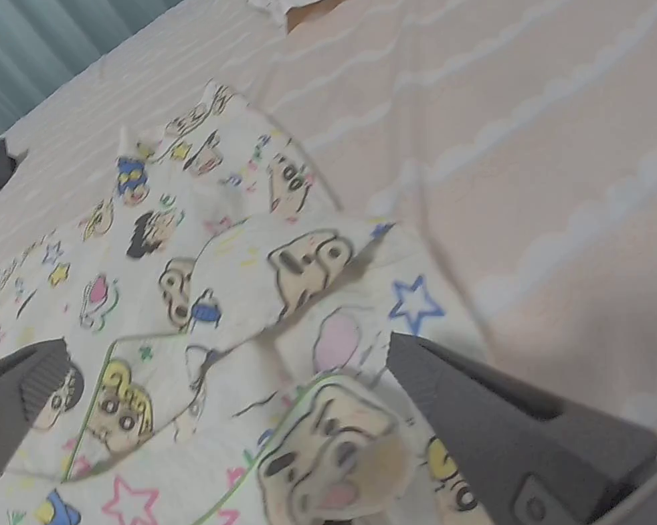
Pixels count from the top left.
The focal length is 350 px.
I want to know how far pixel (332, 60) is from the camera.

11.5 inches

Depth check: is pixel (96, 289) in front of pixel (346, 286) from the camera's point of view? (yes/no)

No

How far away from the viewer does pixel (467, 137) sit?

7.9 inches

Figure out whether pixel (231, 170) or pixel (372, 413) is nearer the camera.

Pixel (372, 413)

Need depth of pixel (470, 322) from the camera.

5.4 inches

